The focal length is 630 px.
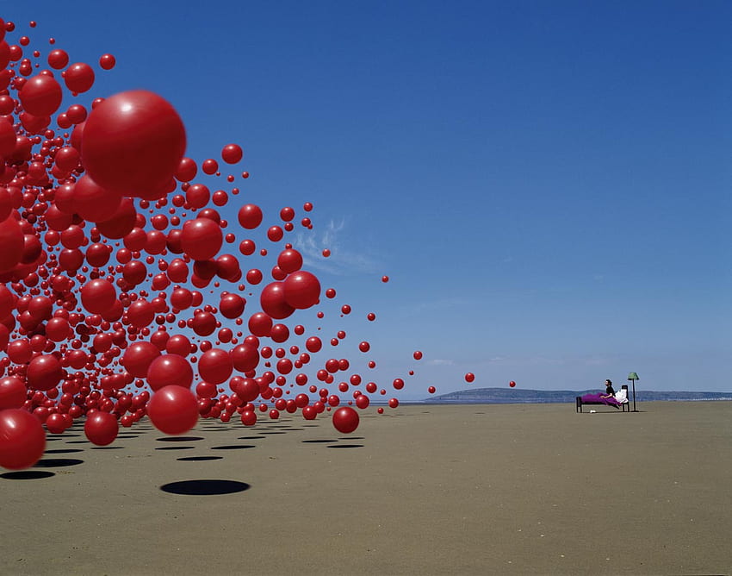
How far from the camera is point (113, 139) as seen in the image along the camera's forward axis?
2908 mm

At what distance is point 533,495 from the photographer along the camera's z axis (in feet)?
26.0

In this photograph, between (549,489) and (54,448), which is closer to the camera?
(549,489)

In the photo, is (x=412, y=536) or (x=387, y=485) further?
(x=387, y=485)

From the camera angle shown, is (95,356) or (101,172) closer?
(101,172)

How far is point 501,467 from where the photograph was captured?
10.4 metres

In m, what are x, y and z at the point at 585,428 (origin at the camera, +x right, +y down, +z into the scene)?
(6.74, 4.30, 19.28)

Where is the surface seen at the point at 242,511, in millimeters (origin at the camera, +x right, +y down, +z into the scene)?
(-1412, 2554, 7164)

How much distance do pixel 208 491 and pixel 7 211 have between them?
5.56 m

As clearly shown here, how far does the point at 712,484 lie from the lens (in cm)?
863

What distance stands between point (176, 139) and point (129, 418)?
922cm

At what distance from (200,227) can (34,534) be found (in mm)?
3705

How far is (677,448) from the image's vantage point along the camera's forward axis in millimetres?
13023

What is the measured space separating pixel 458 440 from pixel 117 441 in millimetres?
9256

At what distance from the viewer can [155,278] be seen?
7.04 m

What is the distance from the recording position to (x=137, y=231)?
5711 mm

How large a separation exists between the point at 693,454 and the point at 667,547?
740cm

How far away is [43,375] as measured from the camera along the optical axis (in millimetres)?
5484

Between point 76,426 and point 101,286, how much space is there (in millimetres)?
21813

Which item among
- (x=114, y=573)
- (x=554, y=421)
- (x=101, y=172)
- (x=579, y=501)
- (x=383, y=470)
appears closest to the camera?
(x=101, y=172)

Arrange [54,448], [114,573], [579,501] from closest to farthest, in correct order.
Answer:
1. [114,573]
2. [579,501]
3. [54,448]

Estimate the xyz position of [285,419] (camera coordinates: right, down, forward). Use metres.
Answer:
(-3.57, 5.82, 27.78)

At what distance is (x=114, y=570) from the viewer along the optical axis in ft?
16.3
